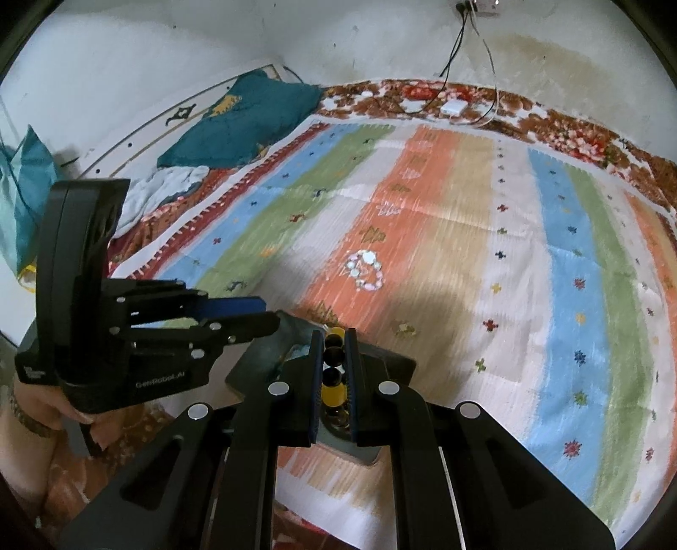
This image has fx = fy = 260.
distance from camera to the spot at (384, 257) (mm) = 352
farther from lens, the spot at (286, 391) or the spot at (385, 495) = spot at (385, 495)
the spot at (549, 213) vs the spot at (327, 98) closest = spot at (549, 213)
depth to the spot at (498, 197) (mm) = 393
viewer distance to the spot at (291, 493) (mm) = 179
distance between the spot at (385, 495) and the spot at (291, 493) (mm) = 87
